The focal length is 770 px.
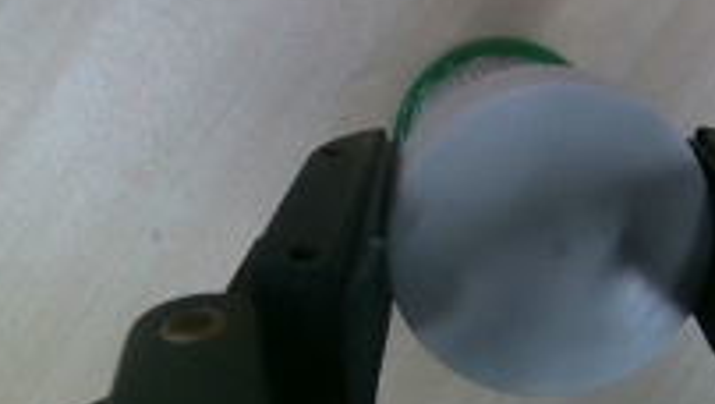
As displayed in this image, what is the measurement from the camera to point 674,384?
0.158 meters

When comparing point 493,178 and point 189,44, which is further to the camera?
point 189,44

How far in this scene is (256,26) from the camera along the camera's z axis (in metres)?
0.139

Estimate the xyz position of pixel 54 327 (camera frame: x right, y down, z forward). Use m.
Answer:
(-0.057, 0.024, 0.158)

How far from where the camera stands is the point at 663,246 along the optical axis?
86 millimetres

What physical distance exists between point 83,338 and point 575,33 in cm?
11.1

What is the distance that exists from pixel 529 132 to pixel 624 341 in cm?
2.7

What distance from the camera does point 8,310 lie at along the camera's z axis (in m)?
0.158

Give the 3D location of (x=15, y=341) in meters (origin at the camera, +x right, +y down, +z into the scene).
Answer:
(-0.064, 0.026, 0.160)

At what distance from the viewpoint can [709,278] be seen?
0.089 m

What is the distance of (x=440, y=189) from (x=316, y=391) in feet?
0.082

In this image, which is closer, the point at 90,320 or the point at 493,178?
the point at 493,178

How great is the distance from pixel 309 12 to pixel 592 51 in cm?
5.3

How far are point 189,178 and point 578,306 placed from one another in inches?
3.33

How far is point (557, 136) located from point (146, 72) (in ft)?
0.280

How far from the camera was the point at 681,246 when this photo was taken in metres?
0.086

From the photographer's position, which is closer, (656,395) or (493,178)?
(493,178)

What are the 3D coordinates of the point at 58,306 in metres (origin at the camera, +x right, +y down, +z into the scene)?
(-0.056, 0.019, 0.157)

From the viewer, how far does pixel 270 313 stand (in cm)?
7.5

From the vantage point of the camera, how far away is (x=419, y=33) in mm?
138

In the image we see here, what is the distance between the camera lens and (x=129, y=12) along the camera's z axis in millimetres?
140
